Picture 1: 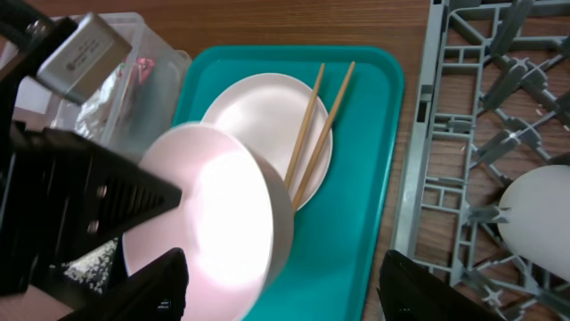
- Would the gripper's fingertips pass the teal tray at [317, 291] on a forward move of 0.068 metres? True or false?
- False.
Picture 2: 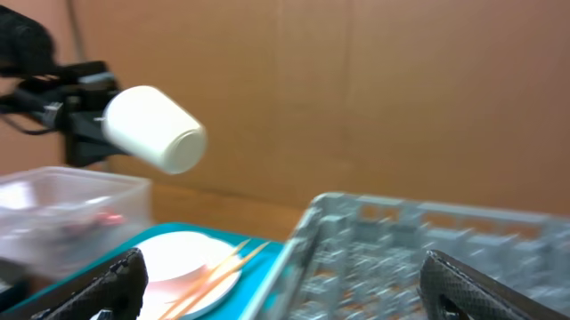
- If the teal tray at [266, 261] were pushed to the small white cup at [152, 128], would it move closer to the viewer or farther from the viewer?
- Closer.
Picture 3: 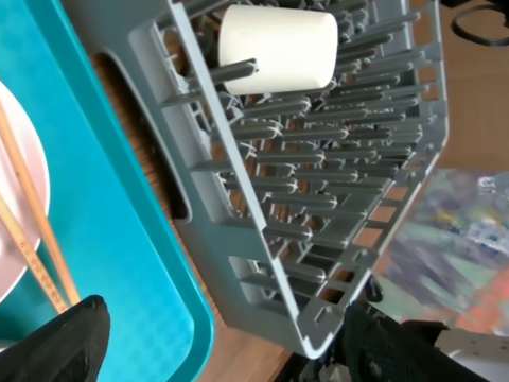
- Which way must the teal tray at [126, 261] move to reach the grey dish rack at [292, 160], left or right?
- Right.
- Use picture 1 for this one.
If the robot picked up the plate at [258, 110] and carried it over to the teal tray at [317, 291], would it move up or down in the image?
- Down.
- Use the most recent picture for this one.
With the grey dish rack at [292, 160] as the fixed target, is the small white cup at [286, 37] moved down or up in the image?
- Down.
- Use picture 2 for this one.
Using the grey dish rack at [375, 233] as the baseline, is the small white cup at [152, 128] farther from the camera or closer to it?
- Closer.
